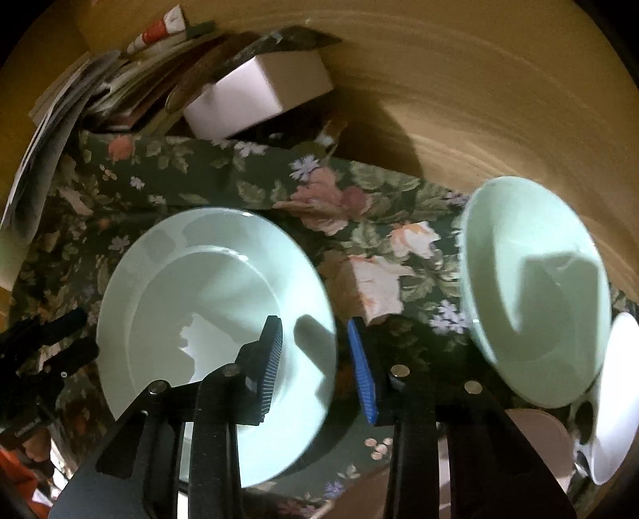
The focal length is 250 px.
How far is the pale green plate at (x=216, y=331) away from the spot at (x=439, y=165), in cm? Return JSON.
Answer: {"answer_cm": 20}
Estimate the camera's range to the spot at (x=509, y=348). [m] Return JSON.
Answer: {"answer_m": 0.12}
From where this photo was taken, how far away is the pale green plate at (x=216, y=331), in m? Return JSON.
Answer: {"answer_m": 0.15}
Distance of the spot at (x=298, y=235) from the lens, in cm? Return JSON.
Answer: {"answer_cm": 17}
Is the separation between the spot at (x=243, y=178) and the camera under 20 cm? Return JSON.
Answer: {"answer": true}
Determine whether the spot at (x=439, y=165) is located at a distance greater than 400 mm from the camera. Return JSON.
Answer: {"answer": false}
